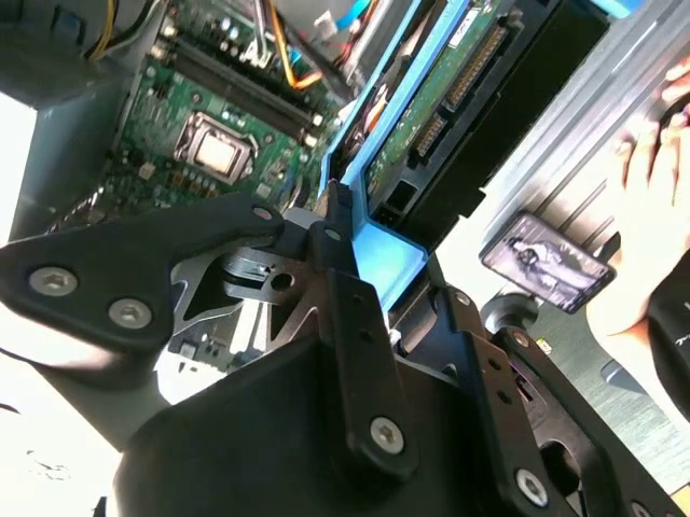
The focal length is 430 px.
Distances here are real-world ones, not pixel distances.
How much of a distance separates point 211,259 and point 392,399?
49 mm

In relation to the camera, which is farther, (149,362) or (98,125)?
(98,125)

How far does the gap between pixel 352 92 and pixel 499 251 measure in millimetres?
260

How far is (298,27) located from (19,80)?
21.0 centimetres

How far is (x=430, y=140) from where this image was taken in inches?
4.74

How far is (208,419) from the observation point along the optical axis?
6.0 centimetres

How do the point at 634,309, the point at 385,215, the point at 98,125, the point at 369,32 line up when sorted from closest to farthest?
the point at 385,215 < the point at 369,32 < the point at 98,125 < the point at 634,309

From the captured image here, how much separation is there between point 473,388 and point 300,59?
329mm

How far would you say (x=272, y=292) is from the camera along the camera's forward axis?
0.356ft

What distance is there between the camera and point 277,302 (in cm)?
11.0

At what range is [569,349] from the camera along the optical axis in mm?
1776

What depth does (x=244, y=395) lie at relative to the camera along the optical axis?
2.58 inches

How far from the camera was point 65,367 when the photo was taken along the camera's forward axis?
6.3 centimetres

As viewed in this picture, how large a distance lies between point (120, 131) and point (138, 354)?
0.417 m

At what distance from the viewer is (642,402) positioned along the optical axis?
6.411 feet

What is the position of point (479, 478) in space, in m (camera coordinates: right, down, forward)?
(0.022, 0.037, 0.070)

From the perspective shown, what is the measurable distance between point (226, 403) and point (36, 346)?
29 millimetres

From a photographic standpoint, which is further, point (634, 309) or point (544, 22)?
point (634, 309)

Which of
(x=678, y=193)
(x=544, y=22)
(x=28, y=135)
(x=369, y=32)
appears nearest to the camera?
(x=544, y=22)

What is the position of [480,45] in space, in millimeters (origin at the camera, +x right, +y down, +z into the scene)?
(35, -54, 109)

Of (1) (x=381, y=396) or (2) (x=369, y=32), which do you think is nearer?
(1) (x=381, y=396)

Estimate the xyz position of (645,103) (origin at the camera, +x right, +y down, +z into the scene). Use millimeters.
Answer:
(297, -150, 416)

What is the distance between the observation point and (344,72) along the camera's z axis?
0.333 meters
